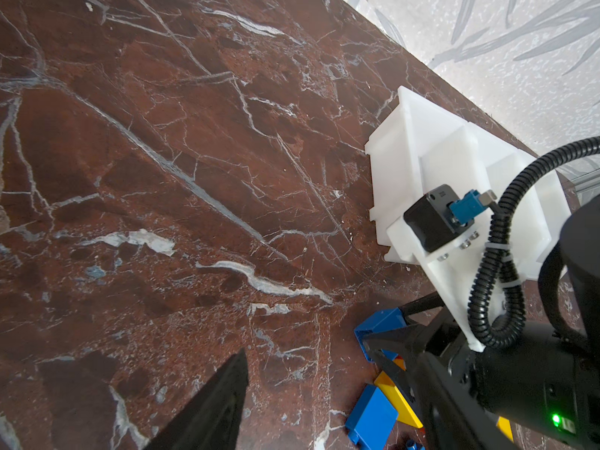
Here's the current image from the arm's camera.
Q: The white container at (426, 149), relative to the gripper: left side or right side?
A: Right
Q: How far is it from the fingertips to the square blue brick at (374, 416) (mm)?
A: Approximately 168 millimetres
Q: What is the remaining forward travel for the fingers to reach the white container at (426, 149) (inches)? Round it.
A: Approximately 13 inches
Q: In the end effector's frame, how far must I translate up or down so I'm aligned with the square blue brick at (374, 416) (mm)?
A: 150 millimetres down
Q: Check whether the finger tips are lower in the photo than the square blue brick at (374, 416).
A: No
